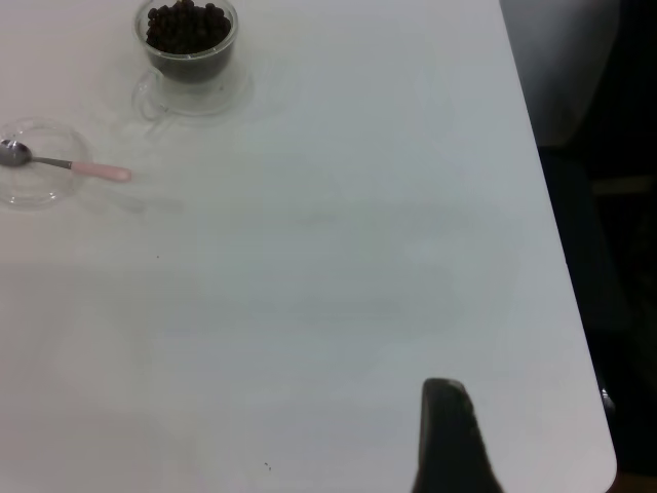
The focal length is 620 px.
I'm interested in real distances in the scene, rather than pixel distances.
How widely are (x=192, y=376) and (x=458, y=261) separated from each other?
8.92 inches

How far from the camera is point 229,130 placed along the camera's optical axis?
0.56m

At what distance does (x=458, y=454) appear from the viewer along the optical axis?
0.10 meters

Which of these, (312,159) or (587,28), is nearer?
(312,159)

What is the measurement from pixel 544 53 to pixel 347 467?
65.5 cm

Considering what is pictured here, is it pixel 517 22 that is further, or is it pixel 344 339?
pixel 517 22

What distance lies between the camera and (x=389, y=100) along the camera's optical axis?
0.58m

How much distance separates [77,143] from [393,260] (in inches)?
11.35

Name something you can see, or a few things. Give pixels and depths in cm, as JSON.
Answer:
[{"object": "coffee cup", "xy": [187, 46], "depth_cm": 54.5}]

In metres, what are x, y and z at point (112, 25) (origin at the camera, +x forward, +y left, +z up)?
(0.608, 0.203, 0.219)

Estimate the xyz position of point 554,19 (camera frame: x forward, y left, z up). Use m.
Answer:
(0.802, -0.294, 0.298)

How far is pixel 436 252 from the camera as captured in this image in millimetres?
510

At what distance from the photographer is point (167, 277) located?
0.49m

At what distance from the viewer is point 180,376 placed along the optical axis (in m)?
0.45

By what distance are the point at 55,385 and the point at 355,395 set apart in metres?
0.21

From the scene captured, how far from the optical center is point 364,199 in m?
0.53

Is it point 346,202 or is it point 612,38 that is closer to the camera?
point 346,202

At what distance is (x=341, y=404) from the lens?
0.45 m
